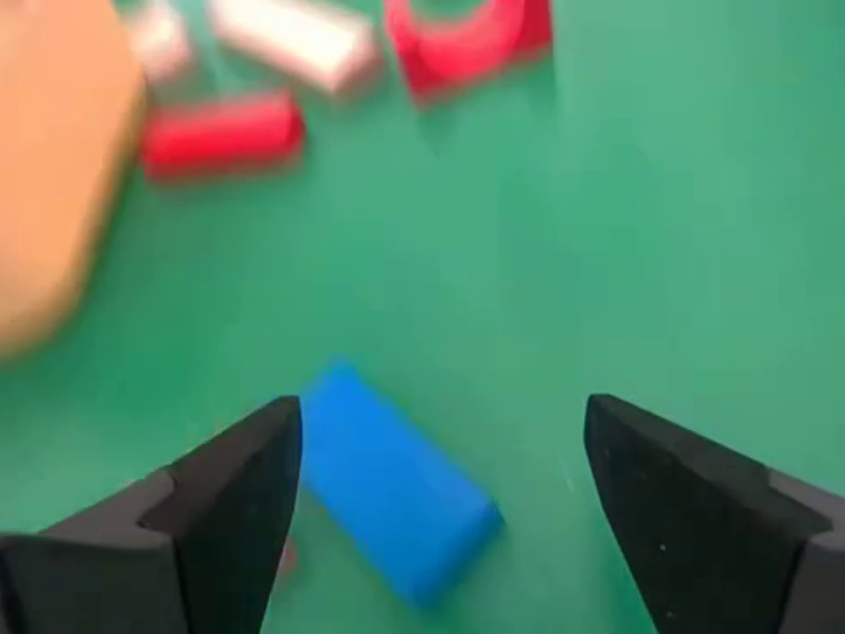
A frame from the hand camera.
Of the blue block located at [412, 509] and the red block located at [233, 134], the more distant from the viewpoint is the red block.
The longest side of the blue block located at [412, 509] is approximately 65mm.
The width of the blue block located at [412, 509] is 31mm.
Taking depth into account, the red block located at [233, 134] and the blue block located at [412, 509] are 173mm apart.
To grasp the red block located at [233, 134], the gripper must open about 31mm.
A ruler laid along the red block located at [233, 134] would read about 75mm.
